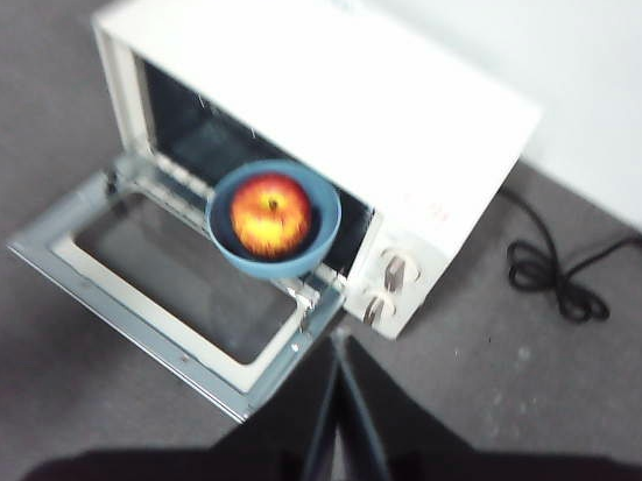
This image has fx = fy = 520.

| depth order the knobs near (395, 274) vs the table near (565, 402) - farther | the table |
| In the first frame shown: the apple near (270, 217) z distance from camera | 45.4 cm |
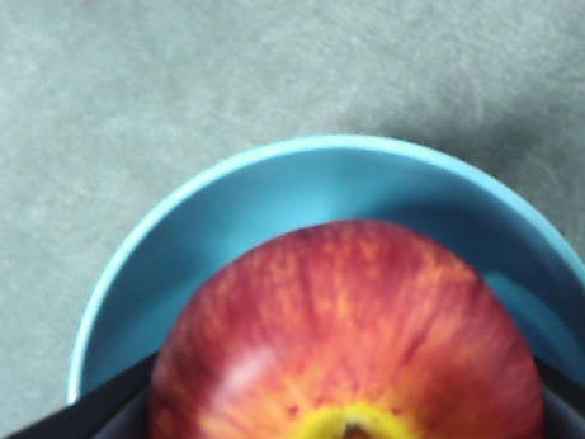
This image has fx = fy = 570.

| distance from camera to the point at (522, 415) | 8.8 cm |
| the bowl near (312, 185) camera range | 15.0 cm |
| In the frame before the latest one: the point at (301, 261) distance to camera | 43.7 cm |
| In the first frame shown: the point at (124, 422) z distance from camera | 48.8 cm |
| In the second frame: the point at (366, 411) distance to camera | 8.3 cm |
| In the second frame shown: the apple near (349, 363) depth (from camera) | 8.3 cm |
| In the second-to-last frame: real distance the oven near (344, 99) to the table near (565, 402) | 40.2 cm |
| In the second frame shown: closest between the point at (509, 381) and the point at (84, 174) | the point at (509, 381) |
